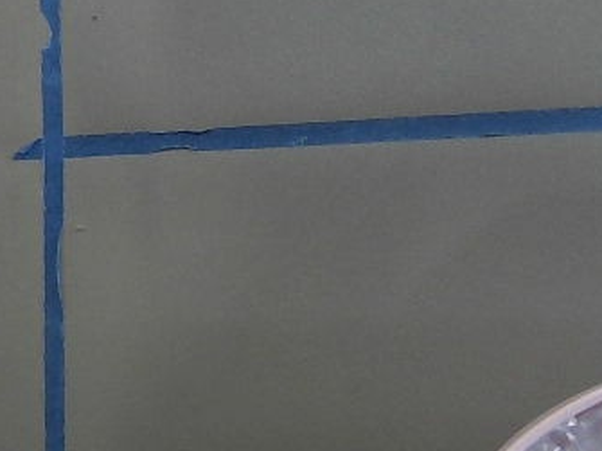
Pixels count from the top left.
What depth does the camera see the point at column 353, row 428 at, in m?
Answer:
0.356 m
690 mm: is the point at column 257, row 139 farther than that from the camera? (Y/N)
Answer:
N
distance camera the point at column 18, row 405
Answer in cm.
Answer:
36.9 cm
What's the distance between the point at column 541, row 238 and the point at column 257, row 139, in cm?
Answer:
12.5 cm
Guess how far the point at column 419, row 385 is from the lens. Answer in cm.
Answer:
35.4 cm
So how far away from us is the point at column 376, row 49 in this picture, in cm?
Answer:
36.1 cm
